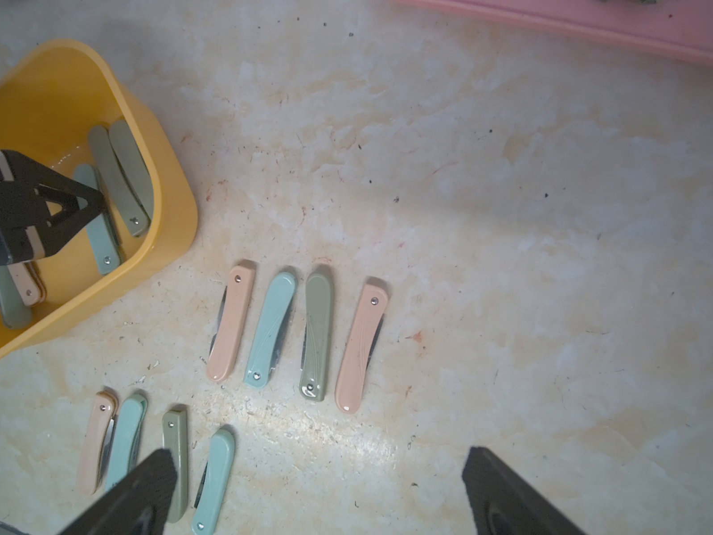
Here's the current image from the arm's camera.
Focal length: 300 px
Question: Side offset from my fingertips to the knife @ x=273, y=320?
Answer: Close to 44 millimeters left.

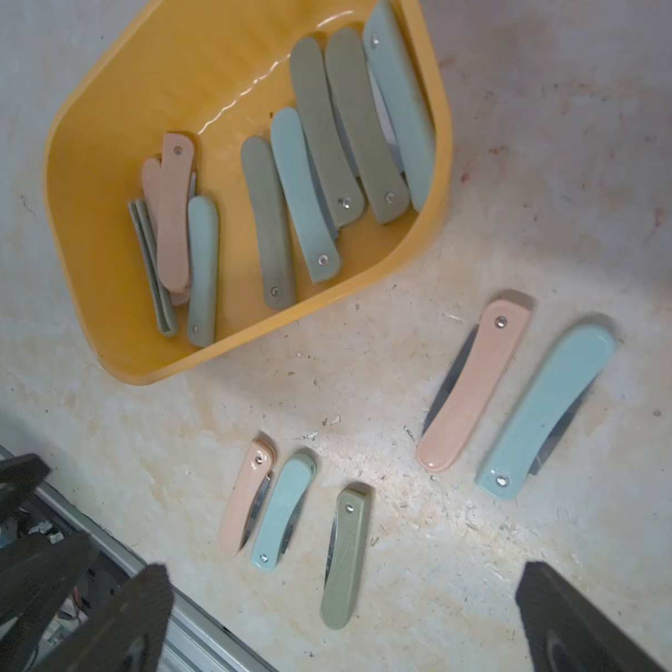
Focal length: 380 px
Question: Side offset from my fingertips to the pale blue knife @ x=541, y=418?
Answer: Close to 96 millimeters right.

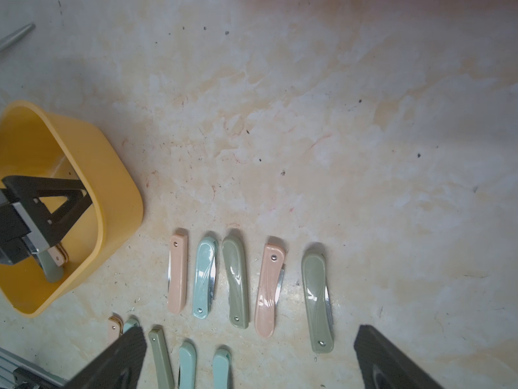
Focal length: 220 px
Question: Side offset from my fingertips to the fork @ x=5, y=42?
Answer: Close to 325 millimeters left.

